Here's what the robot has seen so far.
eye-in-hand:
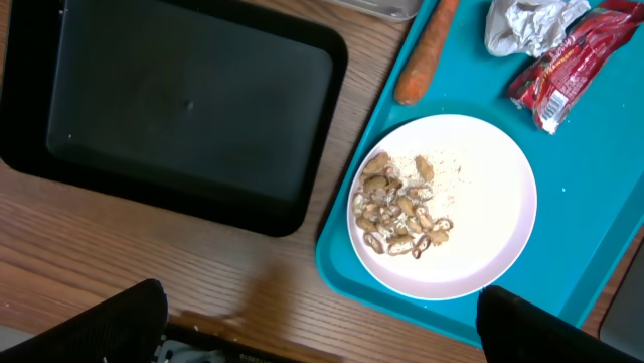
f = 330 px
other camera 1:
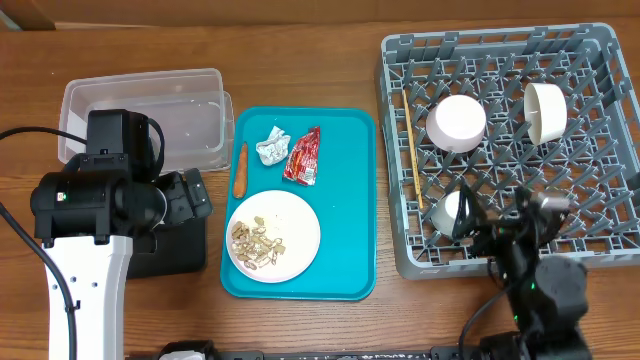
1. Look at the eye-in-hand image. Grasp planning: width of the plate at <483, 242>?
Close to 19 cm.
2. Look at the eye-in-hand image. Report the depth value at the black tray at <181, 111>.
Close to 31 cm.
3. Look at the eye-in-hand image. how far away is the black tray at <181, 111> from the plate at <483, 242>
Somewhere around 33 cm.
